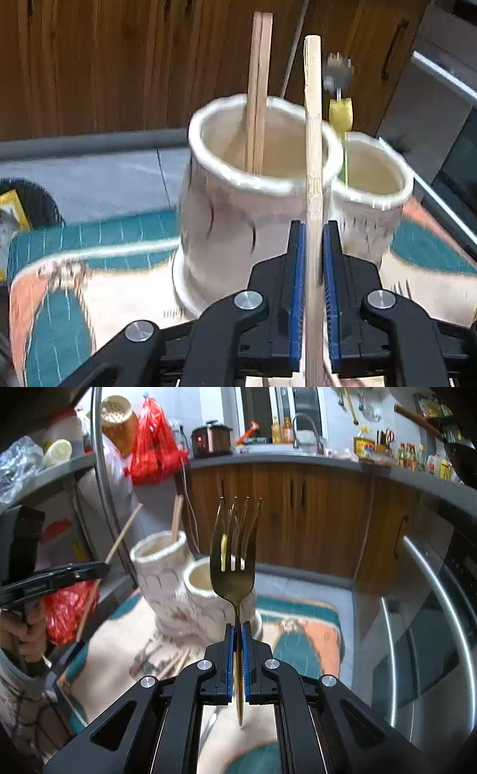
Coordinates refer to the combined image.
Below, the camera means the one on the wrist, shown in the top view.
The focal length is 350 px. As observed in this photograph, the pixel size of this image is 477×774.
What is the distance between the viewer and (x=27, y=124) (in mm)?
974

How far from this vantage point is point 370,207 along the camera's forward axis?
217mm

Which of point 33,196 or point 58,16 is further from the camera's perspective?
point 58,16

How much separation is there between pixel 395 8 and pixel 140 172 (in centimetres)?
90.8

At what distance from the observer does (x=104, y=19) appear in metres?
0.841

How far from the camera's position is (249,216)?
0.175 metres

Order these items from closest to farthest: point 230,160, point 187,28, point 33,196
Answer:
point 230,160, point 33,196, point 187,28

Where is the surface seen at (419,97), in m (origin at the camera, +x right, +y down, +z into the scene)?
(0.373, -0.196, 0.636)

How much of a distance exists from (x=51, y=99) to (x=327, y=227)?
1.079 metres

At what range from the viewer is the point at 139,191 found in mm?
1082

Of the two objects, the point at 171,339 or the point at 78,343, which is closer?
the point at 171,339

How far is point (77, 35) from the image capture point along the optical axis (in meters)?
0.845

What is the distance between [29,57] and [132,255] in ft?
2.854

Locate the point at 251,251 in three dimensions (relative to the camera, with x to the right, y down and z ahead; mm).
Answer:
(6, 31, 185)

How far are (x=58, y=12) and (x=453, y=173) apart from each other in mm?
1051

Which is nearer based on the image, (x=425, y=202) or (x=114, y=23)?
(x=425, y=202)

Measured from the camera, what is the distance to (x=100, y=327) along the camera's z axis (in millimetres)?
238

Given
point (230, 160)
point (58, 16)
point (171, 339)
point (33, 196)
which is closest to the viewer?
point (171, 339)

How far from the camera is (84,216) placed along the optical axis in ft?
3.159

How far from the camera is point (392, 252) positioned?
0.339m

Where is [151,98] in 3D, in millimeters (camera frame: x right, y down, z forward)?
(-288, -294, 1071)

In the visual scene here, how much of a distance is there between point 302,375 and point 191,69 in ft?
3.214

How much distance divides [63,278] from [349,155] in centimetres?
25.7
